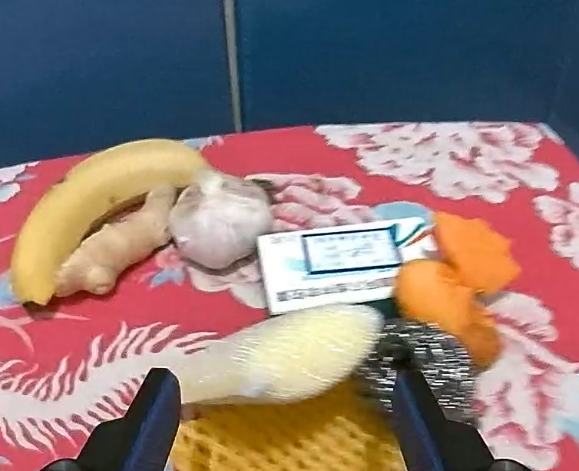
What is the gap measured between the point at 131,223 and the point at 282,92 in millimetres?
286

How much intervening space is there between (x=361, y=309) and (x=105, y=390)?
0.421 feet

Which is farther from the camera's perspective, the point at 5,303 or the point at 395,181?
the point at 395,181

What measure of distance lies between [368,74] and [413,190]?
24.9cm

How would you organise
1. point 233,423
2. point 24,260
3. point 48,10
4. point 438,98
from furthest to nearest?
point 438,98
point 48,10
point 24,260
point 233,423

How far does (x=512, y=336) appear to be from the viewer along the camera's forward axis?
0.714ft

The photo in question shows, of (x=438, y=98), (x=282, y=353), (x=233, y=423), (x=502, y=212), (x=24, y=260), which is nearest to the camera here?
(x=282, y=353)

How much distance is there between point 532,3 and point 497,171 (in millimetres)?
335

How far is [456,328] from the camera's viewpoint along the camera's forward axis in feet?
0.612

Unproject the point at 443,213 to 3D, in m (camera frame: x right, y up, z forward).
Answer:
(0.072, 0.010, 0.214)

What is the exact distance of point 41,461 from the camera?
17.2 centimetres

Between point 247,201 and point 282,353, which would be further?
point 247,201

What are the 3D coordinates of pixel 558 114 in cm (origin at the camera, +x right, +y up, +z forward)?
(41.7, 19.3, 63.5)

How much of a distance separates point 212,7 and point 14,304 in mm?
311

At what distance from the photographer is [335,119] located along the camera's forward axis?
20.83 inches

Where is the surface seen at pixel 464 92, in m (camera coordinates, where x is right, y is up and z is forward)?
(0.221, 0.183, 0.556)

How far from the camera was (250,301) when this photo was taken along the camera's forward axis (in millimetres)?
237

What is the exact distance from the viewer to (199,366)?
139mm

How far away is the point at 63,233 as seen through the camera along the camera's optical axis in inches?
9.52

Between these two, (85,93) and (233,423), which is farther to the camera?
(85,93)

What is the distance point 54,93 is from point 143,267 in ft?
0.841

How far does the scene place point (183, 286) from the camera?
24.6cm

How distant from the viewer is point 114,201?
10.74 inches
